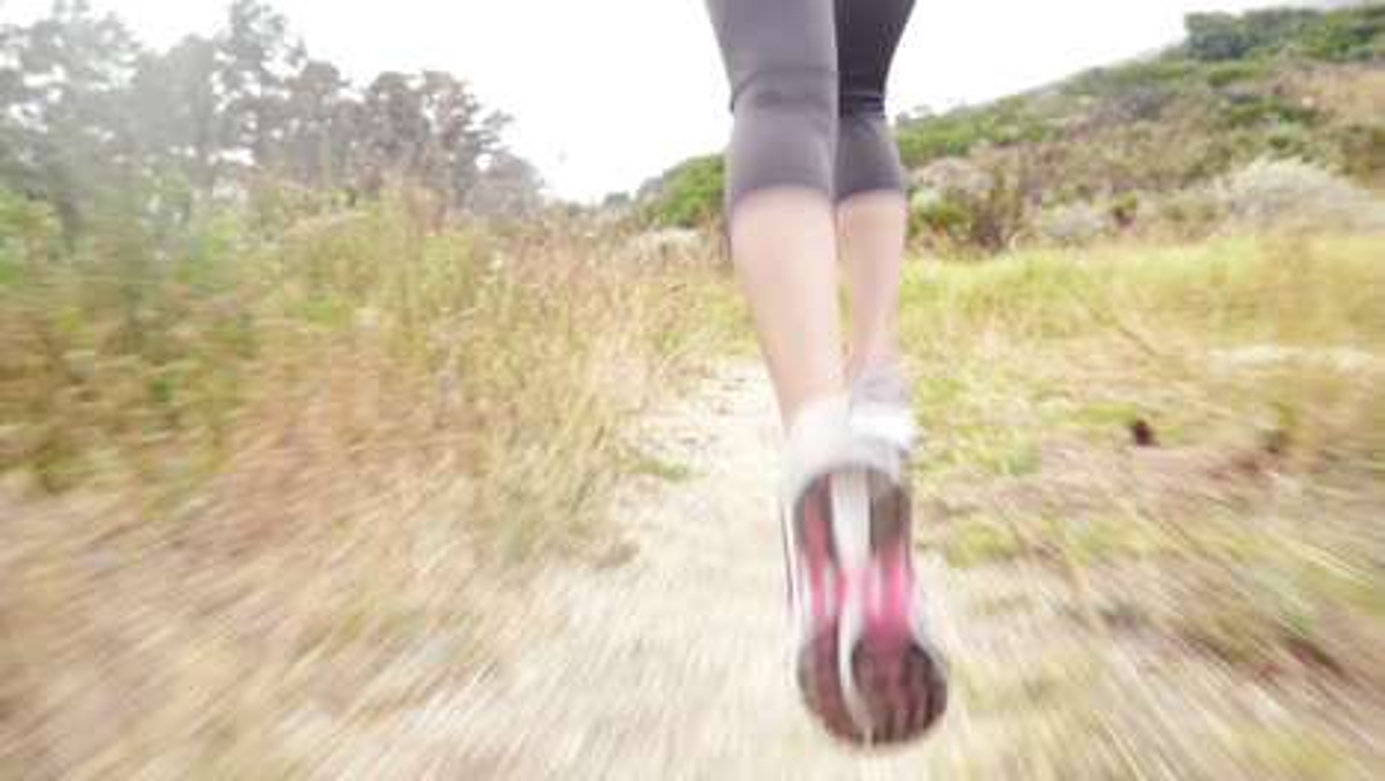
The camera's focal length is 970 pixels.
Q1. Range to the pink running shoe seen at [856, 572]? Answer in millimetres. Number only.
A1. 771

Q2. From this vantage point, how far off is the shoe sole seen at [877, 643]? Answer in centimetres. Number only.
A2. 75.3

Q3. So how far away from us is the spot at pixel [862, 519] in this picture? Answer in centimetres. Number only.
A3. 78.0

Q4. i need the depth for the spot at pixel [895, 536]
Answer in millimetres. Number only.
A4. 784

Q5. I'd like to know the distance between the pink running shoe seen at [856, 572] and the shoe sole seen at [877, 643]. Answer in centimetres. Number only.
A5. 5.6

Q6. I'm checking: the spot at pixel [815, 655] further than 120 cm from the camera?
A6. no

